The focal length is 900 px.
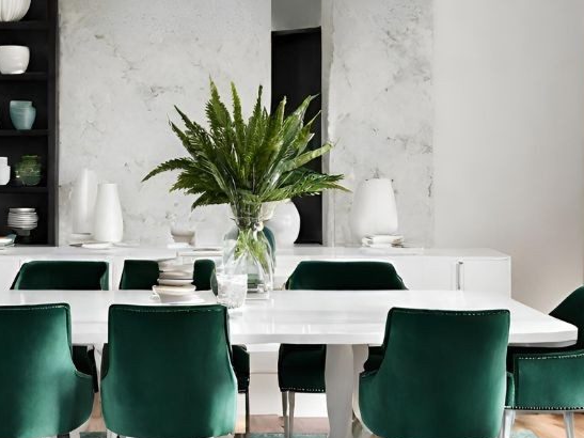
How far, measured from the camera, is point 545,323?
3.16 metres

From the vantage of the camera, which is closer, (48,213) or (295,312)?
(295,312)

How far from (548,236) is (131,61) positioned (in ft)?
9.18

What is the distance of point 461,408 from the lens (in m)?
2.77

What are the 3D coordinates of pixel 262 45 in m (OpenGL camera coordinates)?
(-0.19, 1.08, -5.60)

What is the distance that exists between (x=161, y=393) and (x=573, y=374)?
1.50 m

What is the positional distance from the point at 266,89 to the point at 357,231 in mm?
1049

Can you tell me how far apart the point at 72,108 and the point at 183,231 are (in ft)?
3.56

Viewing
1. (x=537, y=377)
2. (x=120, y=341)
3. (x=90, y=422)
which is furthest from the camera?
(x=90, y=422)

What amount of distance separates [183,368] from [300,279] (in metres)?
1.67

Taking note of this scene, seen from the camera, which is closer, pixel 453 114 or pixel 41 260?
pixel 41 260

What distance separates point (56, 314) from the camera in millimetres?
2669

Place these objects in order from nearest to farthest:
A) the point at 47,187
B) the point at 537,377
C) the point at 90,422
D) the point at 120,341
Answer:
the point at 120,341 < the point at 537,377 < the point at 90,422 < the point at 47,187

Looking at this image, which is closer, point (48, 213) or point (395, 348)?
point (395, 348)

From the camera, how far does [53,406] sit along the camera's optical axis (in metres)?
2.72

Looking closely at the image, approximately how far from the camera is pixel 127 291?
12.9 feet

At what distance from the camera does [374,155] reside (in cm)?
565

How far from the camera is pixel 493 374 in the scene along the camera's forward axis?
2796 mm

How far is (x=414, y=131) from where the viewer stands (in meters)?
5.68

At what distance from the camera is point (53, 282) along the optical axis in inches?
165

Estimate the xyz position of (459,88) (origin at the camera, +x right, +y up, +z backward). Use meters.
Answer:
(1.03, 0.81, -5.70)

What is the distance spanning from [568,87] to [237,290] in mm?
3255

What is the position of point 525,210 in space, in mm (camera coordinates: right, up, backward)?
(1433, 50, -5726)
